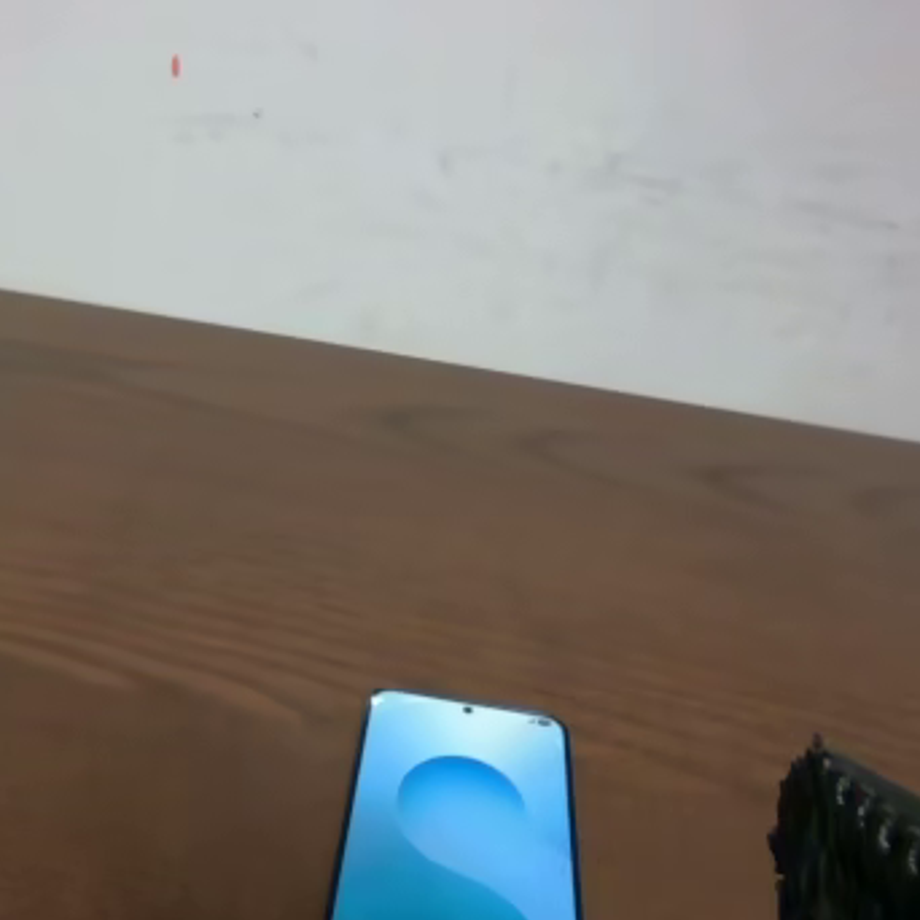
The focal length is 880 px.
Input: What's the sideways correction so the jaws line up with the phone?
Output: right: 0.028 metres
Input: How much up-down offset separates the phone from the TCP's approach line in the tool frame?
Output: down: 0.151 metres
Input: I'd like the distance from the camera to the phone.
Output: 0.264 metres
